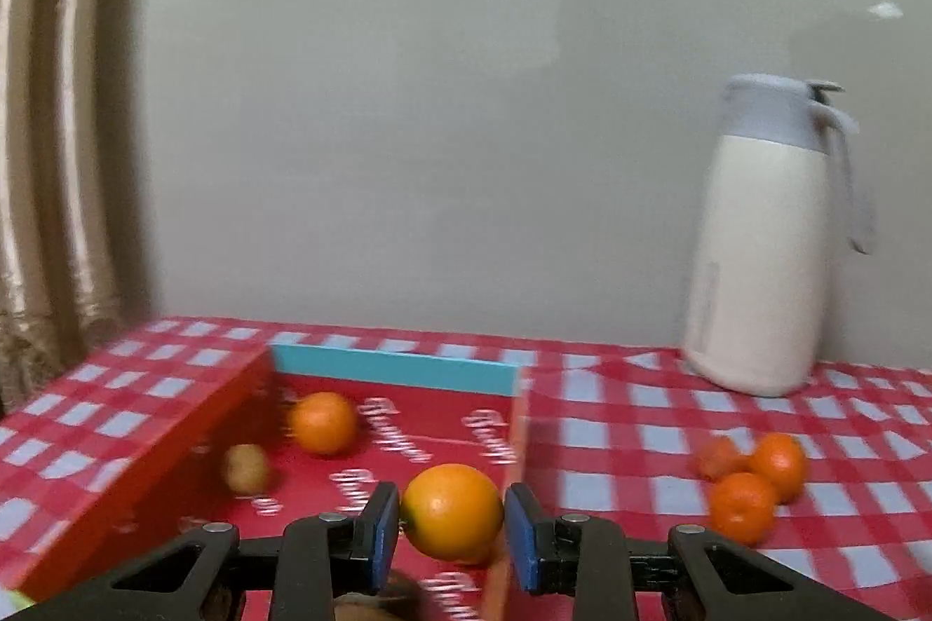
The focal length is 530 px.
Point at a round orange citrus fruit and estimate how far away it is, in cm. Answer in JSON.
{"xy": [452, 510], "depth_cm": 14.1}
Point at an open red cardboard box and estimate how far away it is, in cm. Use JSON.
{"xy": [132, 481], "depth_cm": 19.9}
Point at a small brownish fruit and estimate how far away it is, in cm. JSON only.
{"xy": [245, 467], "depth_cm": 26.1}
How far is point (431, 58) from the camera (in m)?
0.45
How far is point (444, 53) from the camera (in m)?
0.44
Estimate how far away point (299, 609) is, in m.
0.07
